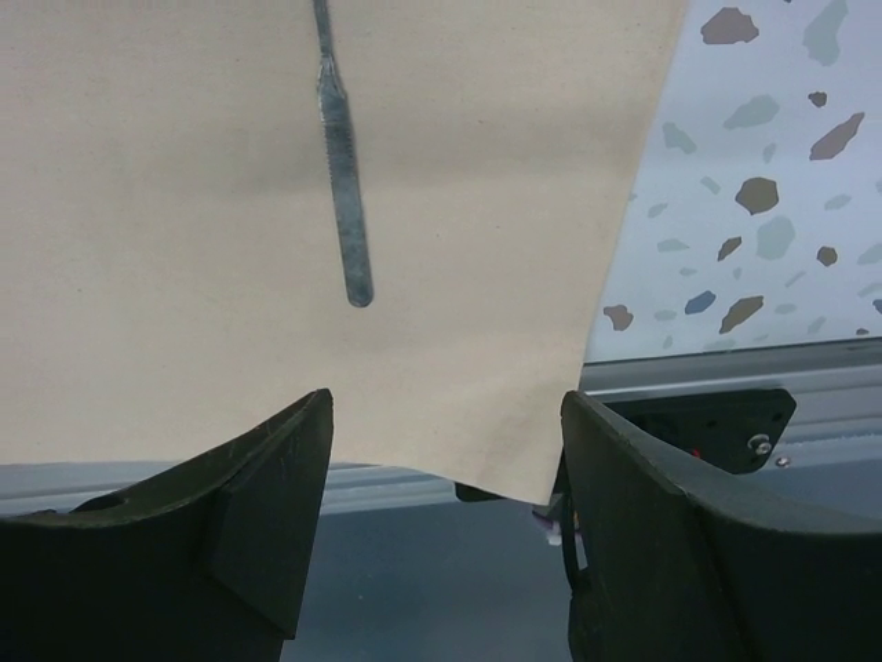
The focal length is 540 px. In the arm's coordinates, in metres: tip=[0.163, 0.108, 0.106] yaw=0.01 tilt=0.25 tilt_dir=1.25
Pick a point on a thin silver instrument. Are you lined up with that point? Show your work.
Thin silver instrument: pixel (332, 97)
Where the gripper would land: (429, 242)
Gap right in the image: about -0.033 m
Gap up in the image: about 0.059 m
Image right, in the arm's axes = (cos(yaw), sin(yaw)) = (cos(0.01), sin(0.01)) = (1.000, 0.010)
Image up, in the arm's axes = (-sin(yaw), cos(yaw)) = (-0.010, 1.000)
Move = gap right * image right + gap up * image up = -0.033 * (1.000, 0.010) + 0.059 * (-0.010, 1.000) = (-0.034, 0.059) m
Target = tip + move = (0.163, 0.108) + (-0.034, 0.059) = (0.129, 0.167) m
Distance to move = sqrt((-0.034)^2 + 0.059^2) = 0.068 m
Lined up (within 0.02 m)? 0.068 >= 0.02, so no
